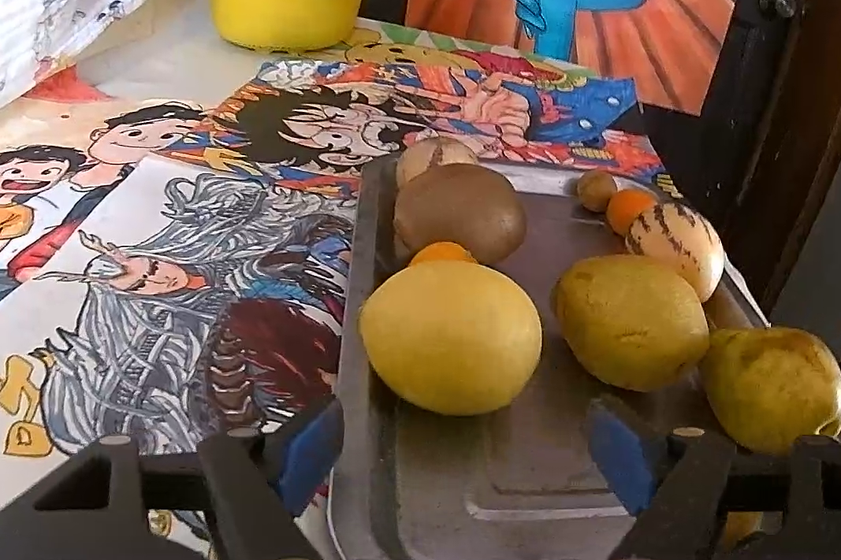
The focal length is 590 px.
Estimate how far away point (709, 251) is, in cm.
27.4
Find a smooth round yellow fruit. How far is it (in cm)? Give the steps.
Position in the image: (453, 333)
Edge pixels: (361, 337), (541, 337)
Size in pixels = 541 - 361 = 180 px
Physical size ~ 6.0 cm
Distance from the camera = focal length * physical size / size in pixels = 590 * 6.0 / 180 = 19.7 cm
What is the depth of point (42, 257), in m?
0.231
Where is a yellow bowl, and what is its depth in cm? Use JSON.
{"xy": [261, 9], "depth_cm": 54.3}
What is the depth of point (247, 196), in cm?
31.5
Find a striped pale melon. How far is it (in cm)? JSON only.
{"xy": [672, 233], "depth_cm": 27.3}
